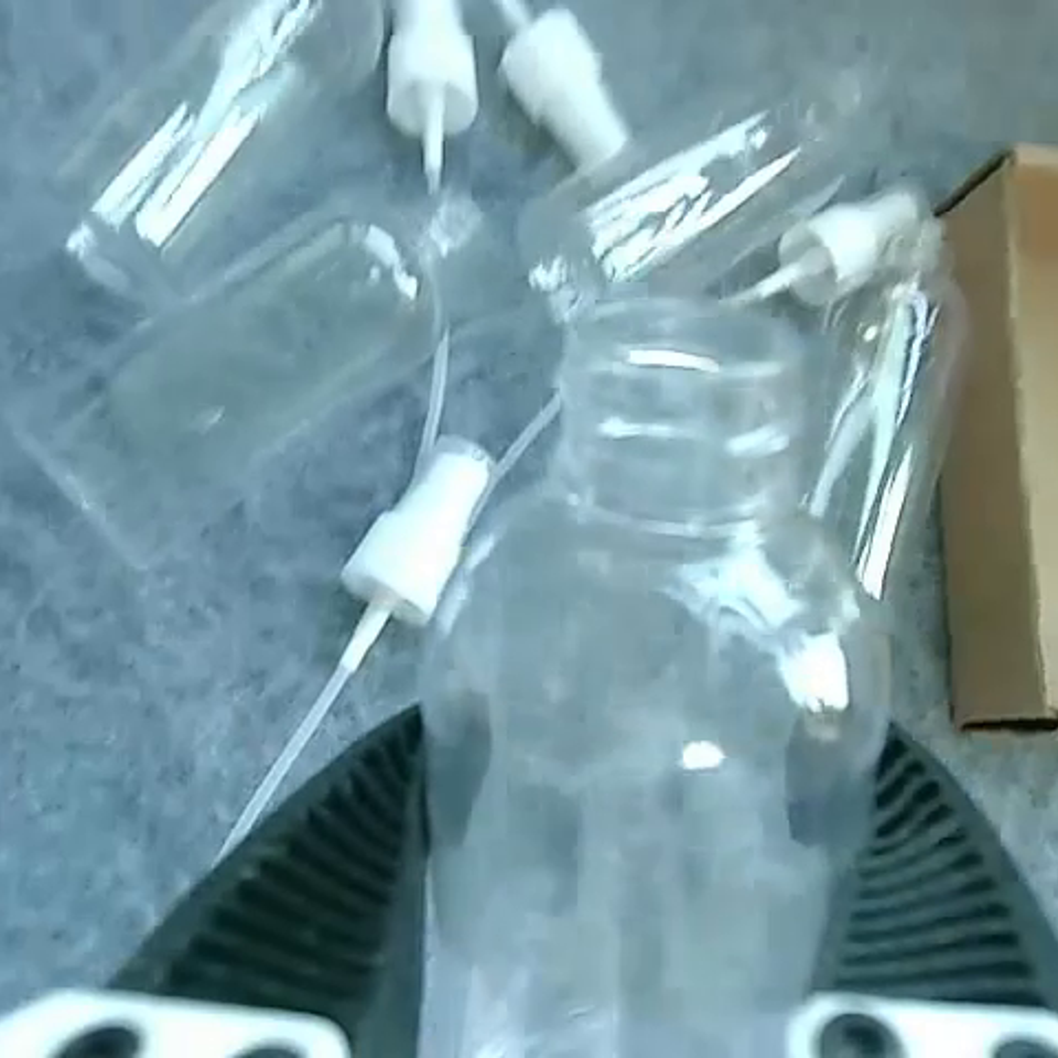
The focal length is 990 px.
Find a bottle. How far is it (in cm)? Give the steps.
Location: (173, 170)
Edges: (153, 72), (284, 180)
Size in pixels = √((284 − 153)² + (180 − 72)²) = 170 px
Real size ≈ 4.2 cm
Depth = focal length × real size / size in pixels = 990 × 4.2 / 170 = 24.5 cm
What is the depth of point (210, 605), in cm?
22.7
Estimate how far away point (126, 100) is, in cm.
24.9
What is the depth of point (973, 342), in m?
0.272
